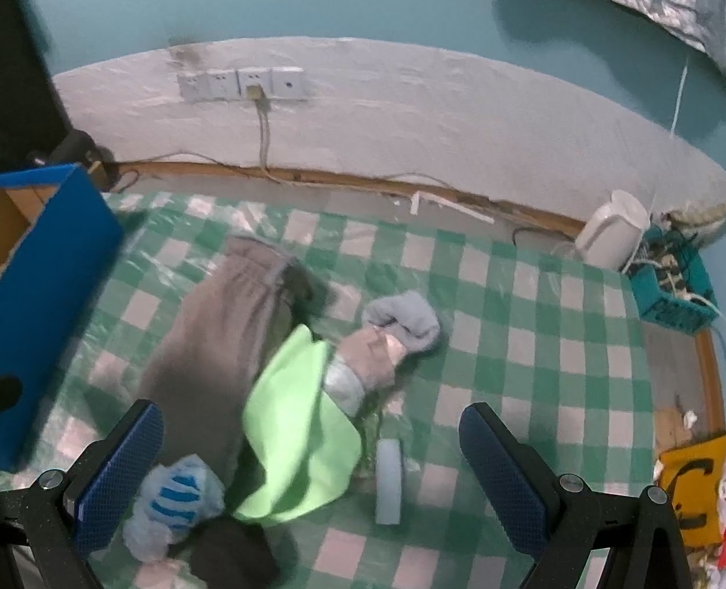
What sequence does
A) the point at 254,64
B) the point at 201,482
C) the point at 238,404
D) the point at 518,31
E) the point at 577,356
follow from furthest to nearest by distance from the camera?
the point at 254,64
the point at 518,31
the point at 577,356
the point at 238,404
the point at 201,482

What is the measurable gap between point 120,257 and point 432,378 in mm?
331

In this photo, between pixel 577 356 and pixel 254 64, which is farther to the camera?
pixel 254 64

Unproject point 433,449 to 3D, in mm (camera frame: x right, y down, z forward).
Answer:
(59, 122, 266)

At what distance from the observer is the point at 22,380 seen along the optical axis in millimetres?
207

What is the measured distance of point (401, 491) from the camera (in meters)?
0.24

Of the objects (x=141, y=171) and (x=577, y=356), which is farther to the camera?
(x=141, y=171)

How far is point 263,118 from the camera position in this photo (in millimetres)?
801

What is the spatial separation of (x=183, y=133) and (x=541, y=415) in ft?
3.40

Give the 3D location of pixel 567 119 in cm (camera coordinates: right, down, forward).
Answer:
(48.6, -39.8, 65.9)

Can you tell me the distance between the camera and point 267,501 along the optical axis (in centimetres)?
19.9

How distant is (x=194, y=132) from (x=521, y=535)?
41.53 inches

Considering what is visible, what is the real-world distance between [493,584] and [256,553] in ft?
0.61

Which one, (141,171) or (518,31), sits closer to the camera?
(518,31)

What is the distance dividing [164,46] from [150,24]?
2.93 inches

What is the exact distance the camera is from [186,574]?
17.5 cm

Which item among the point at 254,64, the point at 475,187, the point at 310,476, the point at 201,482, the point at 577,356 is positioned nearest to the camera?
the point at 201,482

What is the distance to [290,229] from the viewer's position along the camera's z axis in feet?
1.15

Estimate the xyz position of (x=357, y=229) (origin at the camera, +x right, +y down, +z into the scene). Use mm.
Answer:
(-5, -64, 351)

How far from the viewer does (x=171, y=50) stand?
632 millimetres

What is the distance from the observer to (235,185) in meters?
0.94

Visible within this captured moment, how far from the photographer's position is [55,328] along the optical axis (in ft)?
0.83

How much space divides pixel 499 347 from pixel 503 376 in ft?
0.09
